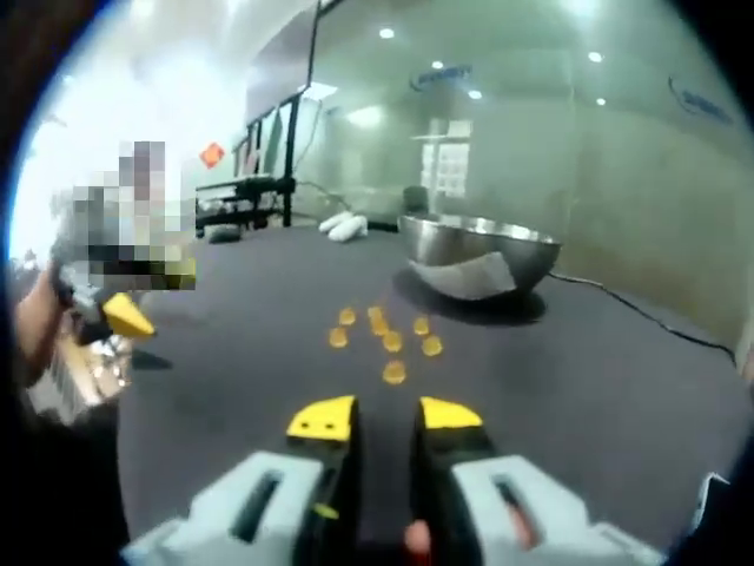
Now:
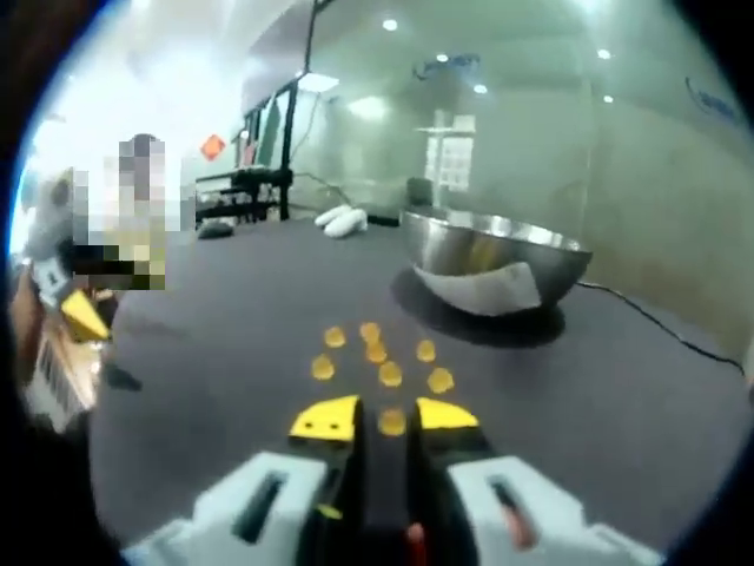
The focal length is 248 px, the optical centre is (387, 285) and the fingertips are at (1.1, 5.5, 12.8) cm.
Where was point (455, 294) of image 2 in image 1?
[445, 281]
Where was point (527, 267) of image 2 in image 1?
[500, 255]
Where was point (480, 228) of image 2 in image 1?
[466, 227]
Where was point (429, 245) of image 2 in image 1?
[423, 244]
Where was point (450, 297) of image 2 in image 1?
[442, 285]
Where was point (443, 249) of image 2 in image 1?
[435, 245]
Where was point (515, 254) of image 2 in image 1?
[496, 247]
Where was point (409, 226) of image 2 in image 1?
[406, 229]
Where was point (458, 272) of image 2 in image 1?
[447, 263]
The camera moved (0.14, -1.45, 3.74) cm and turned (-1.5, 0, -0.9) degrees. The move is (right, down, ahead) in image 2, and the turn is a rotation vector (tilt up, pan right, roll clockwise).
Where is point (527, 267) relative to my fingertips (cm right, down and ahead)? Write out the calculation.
In image 1: (500, 255)
Lens distortion: too large to triangulate
Estimated depth ~ 14.4 cm
Right of the camera ~ 9.2 cm
Down from the camera ~ -1.2 cm
Offset = (right, down, depth) - fingertips = (9.2, -1.2, 14.4) - (1.1, 5.5, 12.8) = (8.1, -6.7, 1.6) cm
Is that point where the fingertips would close? no
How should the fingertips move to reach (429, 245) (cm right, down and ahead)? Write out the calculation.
In image 1: (423, 244)
Lens distortion: small
With the camera's turn undone = (423, 244) rotated by (1.5, 0, 0.9) degrees = (424, 238)
Disparity in y = 238 - 245 = -7 px, too small to triangulate
Estimated depth ~ 18.3 cm
Right of the camera = (x - centre x) * depth / focal length = (429 - 387) * 18.3 / 248 = 3.1 cm
Down from the camera = (y - centre y) * depth / focal length = (245 - 285) * 18.3 / 248 = -3.0 cm
Offset = (right, down, depth) - fingertips = (3.1, -3.0, 18.3) - (1.1, 5.5, 12.8) = (2.0, -8.5, 5.5) cm
Is that point where the fingertips would close? no
